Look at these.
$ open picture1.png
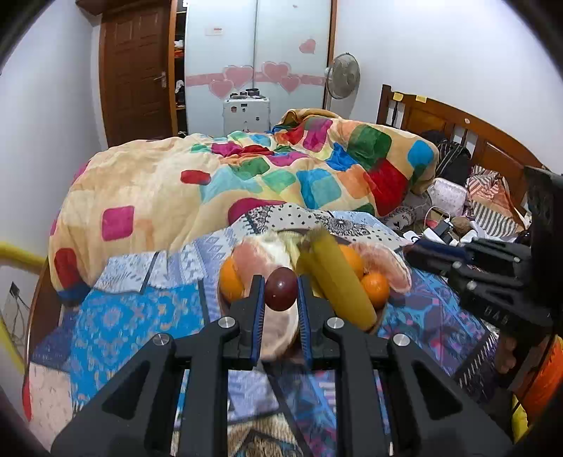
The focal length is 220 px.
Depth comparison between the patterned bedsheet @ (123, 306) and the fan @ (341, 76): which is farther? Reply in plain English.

The fan lies farther out.

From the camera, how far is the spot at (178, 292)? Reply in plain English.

Approximately 23.7 cm.

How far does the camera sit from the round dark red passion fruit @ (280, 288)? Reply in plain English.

Maybe 11.2 cm.

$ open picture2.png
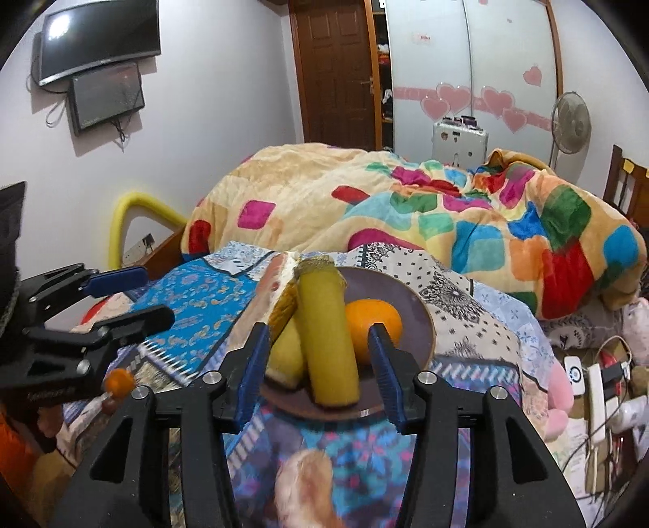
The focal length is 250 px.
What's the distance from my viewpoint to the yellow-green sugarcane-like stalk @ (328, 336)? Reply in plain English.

Depth: 17.5 cm.

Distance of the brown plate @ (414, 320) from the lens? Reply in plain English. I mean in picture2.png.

I'd estimate 24.0 cm.

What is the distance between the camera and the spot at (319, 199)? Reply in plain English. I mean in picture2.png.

About 56.4 cm.

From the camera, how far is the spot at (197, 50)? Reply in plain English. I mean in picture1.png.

Depth: 126.5 cm.

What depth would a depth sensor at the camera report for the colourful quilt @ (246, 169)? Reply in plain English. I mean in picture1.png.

Close to 61.6 cm.

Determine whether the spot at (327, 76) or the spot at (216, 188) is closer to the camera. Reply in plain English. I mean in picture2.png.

Closer: the spot at (216, 188)

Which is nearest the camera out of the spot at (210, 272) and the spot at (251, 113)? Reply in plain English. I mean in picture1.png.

The spot at (210, 272), by the look of it.

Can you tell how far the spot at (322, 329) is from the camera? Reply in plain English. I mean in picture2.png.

17.7 cm or so.

